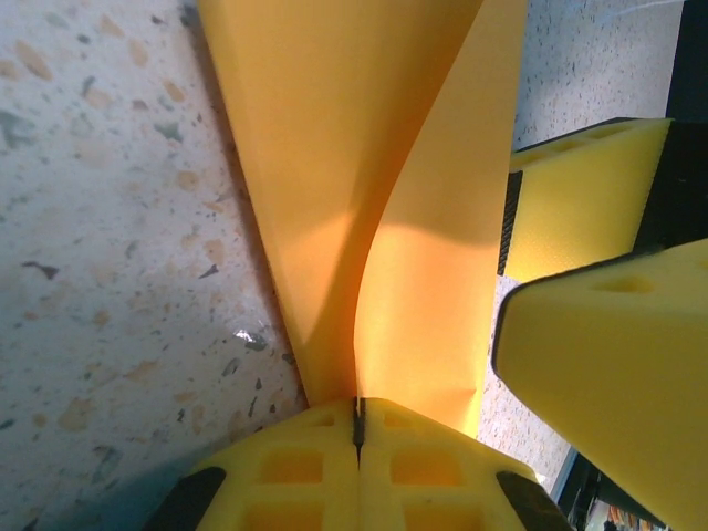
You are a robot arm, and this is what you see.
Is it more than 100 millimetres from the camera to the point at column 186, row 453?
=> No.
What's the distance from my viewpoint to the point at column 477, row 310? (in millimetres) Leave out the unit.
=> 111
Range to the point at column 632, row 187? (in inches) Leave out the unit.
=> 4.5
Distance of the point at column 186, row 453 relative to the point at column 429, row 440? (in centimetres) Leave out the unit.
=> 3.9
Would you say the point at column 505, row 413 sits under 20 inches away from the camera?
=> Yes.
